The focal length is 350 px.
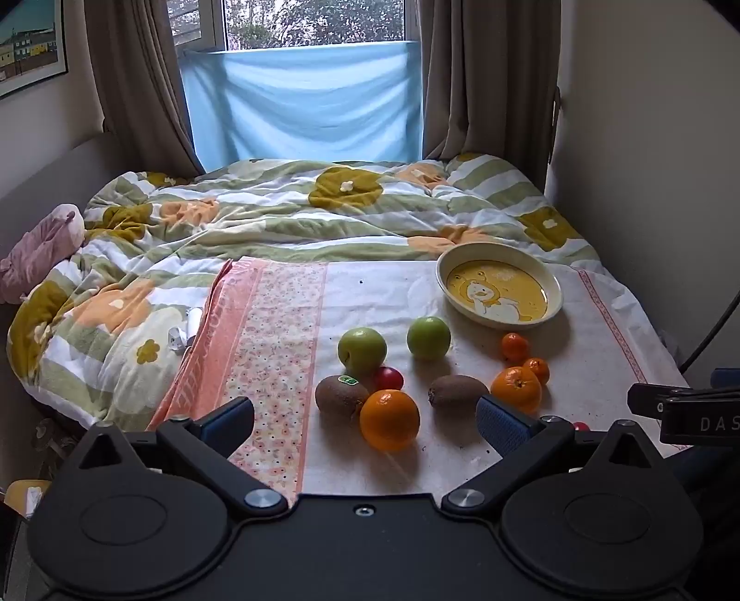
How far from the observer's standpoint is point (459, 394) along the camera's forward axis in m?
0.344

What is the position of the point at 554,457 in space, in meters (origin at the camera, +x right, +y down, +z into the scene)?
(0.050, 0.036, 0.076)

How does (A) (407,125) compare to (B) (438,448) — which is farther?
(A) (407,125)

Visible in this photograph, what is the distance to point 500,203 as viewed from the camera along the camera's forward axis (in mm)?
1139

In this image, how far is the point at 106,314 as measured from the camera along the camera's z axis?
0.724m

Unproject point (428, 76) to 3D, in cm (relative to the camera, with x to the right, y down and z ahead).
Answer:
(26.4, -100.7, 114.2)

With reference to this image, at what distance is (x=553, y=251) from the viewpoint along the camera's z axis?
890 millimetres

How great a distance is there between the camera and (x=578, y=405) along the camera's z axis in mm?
359

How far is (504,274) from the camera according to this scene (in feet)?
1.747

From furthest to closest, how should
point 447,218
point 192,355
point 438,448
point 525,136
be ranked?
1. point 525,136
2. point 447,218
3. point 192,355
4. point 438,448

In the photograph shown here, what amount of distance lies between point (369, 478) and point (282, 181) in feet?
3.890

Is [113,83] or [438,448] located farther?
[113,83]

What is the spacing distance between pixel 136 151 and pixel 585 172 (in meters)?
2.054

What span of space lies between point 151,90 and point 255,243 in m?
1.046

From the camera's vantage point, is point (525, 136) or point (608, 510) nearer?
point (608, 510)

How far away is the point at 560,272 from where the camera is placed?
21.63 inches

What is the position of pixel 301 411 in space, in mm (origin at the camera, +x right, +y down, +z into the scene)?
(-70, 101, 372)

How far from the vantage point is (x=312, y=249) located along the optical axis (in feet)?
3.089

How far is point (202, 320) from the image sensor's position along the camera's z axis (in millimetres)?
434

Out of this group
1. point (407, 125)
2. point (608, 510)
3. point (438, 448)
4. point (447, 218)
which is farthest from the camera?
point (407, 125)

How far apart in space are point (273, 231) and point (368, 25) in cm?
114.2

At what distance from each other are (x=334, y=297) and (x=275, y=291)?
0.094m

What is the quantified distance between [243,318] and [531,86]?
1.536 m
